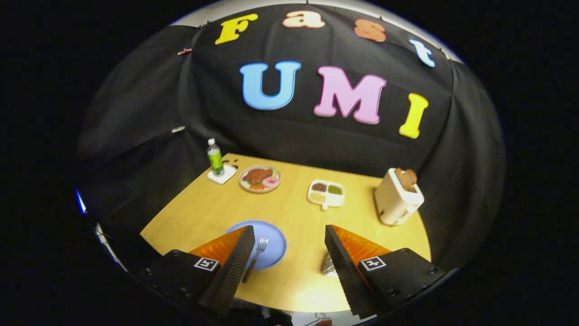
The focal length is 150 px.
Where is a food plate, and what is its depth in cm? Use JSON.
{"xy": [260, 178], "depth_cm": 69.8}
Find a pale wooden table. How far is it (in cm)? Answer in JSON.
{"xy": [294, 217], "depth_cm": 52.3}
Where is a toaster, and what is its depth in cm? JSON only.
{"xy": [397, 197], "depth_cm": 42.3}
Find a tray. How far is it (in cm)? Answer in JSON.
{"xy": [326, 193], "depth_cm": 63.2}
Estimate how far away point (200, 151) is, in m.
0.97
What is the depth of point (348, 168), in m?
0.86
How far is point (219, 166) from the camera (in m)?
0.69
